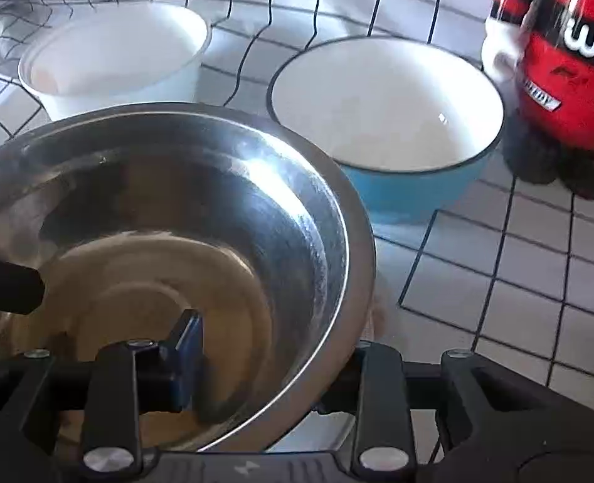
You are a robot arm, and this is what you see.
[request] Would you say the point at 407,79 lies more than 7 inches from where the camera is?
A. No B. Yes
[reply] B
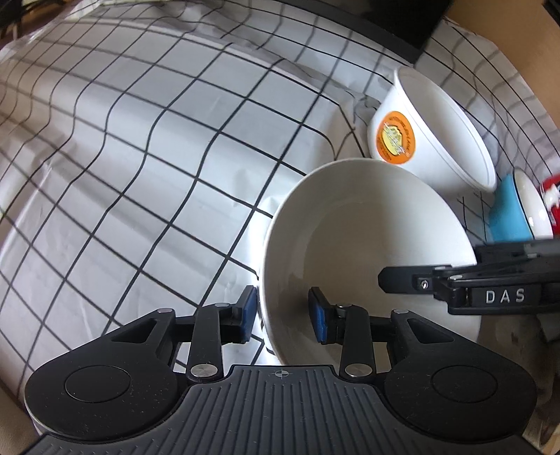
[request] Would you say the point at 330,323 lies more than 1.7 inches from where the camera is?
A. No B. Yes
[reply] B
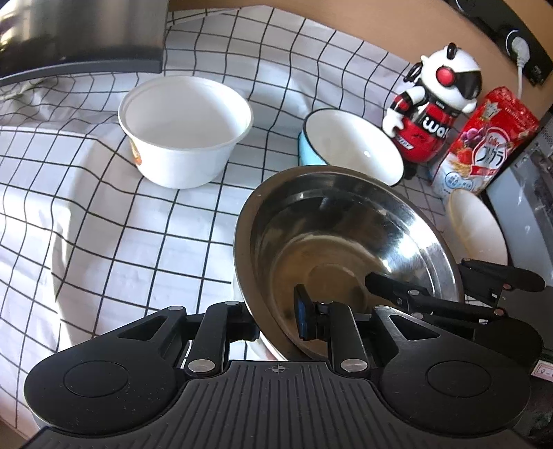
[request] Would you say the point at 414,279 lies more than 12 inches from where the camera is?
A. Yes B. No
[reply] B
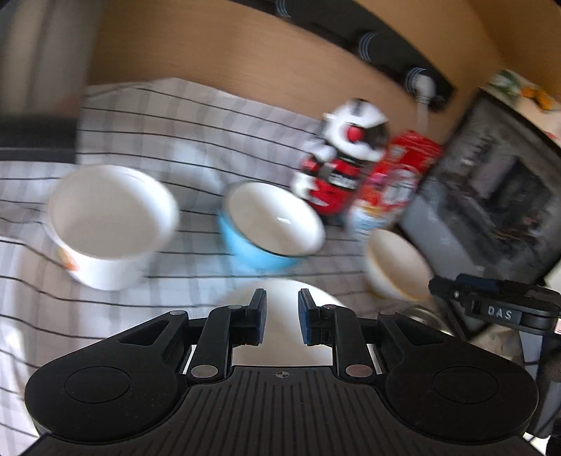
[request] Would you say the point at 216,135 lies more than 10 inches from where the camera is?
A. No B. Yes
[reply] B
